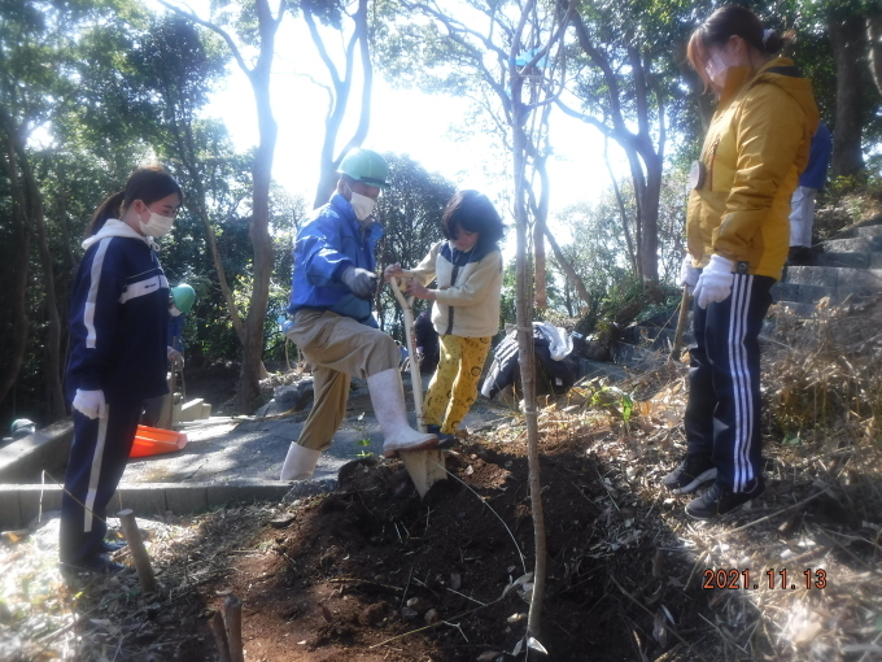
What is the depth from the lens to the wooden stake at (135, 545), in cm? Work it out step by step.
Edge pixels: (124, 509), (151, 592)
Actual span parallel to the image plane ≈ 35.9 cm
Span in the image = √((151 − 124)² + (592 − 509)²) = 87 px
Focal length ≈ 630 px
Distance = focal length × actual span / span in the image = 630 × 35.9 / 87 = 260.0 cm
